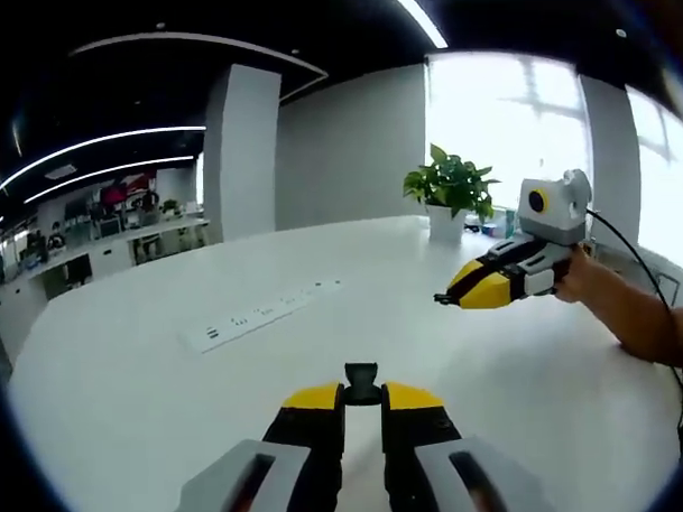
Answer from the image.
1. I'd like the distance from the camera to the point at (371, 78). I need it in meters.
The point at (371, 78) sits about 2.249 m away.
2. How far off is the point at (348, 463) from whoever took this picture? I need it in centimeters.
Estimated at 11.2 cm.
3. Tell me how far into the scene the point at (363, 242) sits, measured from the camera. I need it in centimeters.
Maybe 75.1 cm.
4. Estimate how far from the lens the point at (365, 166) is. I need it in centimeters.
About 258.7 cm.
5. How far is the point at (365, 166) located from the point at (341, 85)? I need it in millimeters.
1216 mm or so.
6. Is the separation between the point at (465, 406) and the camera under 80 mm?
no
